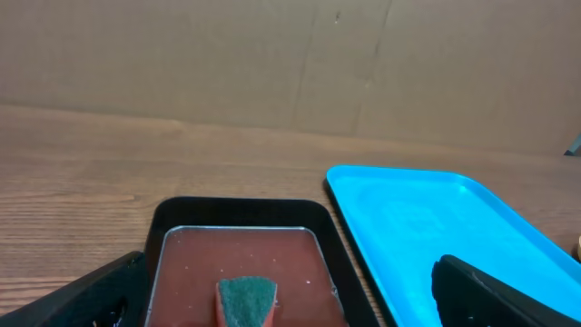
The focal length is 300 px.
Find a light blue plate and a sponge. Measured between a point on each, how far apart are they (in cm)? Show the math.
Light blue plate: at (422, 214), depth: about 44.3 cm
Sponge: at (245, 293), depth: about 24.5 cm
Offset across the image: about 23.8 cm
Depth offset = 44.3 - 24.5 = 19.8 cm
Distance = sqrt(offset across the image^2 + depth offset^2) = sqrt(23.8^2 + 19.8^2) = 31.0 cm
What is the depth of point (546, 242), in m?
0.417
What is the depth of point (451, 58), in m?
0.629
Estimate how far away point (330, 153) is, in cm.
56.9
